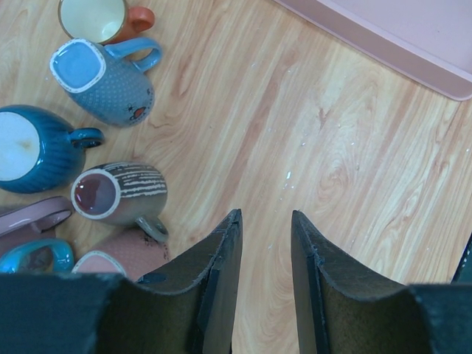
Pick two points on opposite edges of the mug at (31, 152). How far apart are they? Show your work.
Actual span: about 8.0 cm
Opposite edges: (17, 191), (47, 111)
Apparent span = sqrt((47 - 17)^2 + (191 - 111)^2) = 85 px
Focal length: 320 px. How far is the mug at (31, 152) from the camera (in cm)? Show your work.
Distance from the camera = focal length * actual span / apparent span = 320 * 8.0 / 85 = 30.1 cm
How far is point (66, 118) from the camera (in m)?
0.349
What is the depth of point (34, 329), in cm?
3.1
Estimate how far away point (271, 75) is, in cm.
35.3
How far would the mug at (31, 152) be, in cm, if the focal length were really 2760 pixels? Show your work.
Distance from the camera = focal length * actual span / apparent span = 2760 * 8.0 / 85 = 259.8 cm
